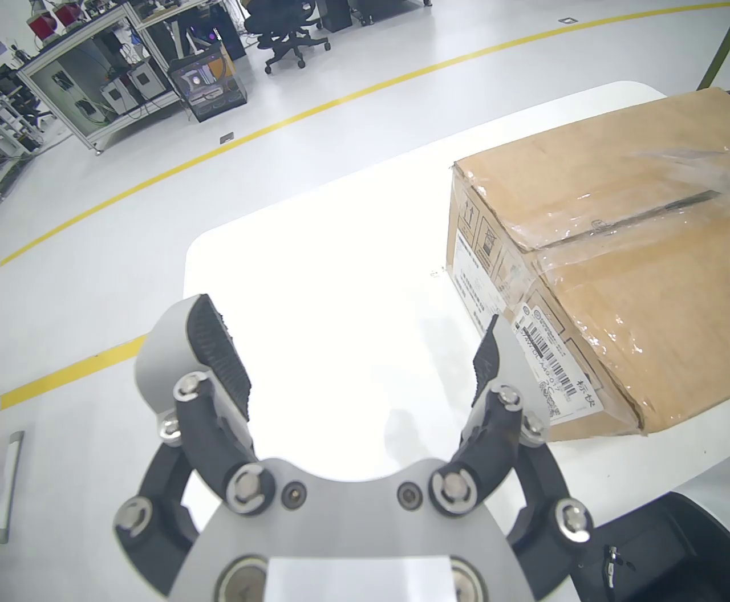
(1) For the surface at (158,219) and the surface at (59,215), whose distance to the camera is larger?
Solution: surface at (59,215)
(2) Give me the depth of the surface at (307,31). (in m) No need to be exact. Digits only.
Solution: 2.6
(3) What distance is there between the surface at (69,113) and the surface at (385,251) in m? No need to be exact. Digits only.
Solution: 3.6
